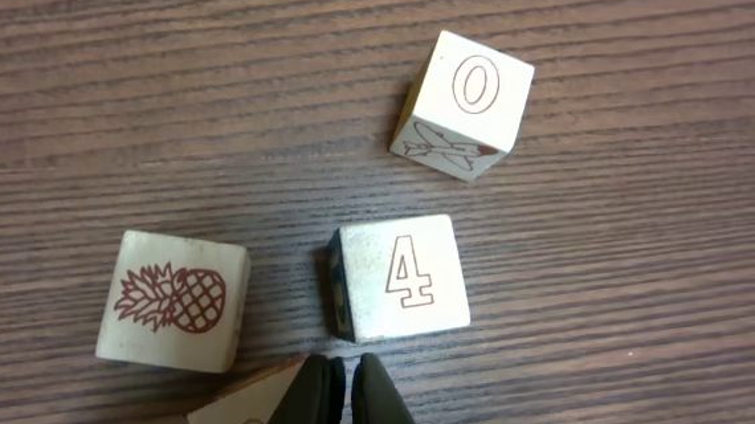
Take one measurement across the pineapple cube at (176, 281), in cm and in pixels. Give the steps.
Physical span ≈ 3.0 cm
Edge pixels: (165, 365), (182, 237)
Apparent span = √((182 - 165)² + (365 - 237)²) = 129 px
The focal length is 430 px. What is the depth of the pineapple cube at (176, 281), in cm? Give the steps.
Depth = focal length · physical span / apparent span = 430 · 3.0 / 129 = 10.0 cm
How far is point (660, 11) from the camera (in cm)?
17.8
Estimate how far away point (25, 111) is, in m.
0.140
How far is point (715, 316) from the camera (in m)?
0.150
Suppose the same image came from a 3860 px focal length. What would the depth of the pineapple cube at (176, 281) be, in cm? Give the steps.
Depth = focal length · physical span / apparent span = 3860 · 3.0 / 129 = 89.8 cm
